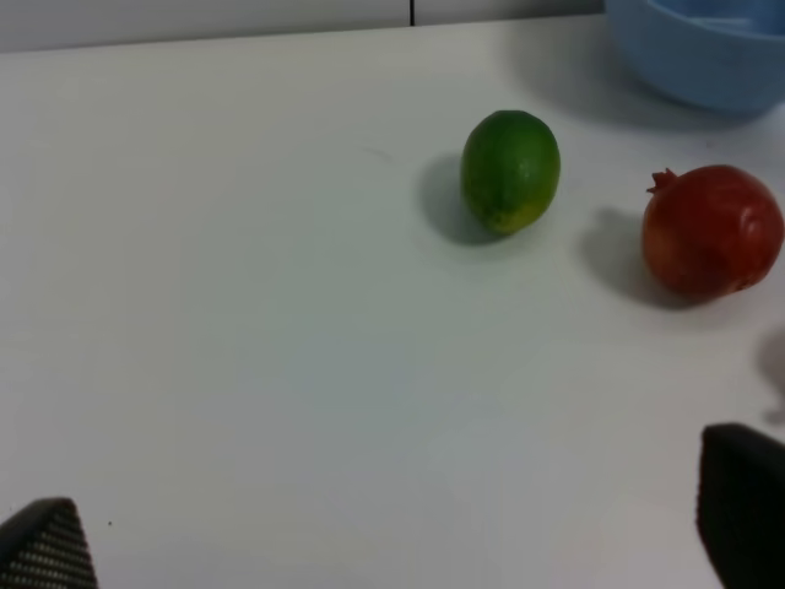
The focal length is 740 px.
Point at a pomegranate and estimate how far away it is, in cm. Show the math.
Pixel: (710, 232)
Opposite edges: (713, 166), (713, 298)
Span in pixels = 298 - 166 = 132 px
Actual span ~ 7.3 cm
Depth = focal length * actual span / span in pixels = 740 * 7.3 / 132 = 40.9 cm
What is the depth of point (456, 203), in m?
0.505
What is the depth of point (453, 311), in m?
0.444
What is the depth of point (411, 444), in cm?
38.6
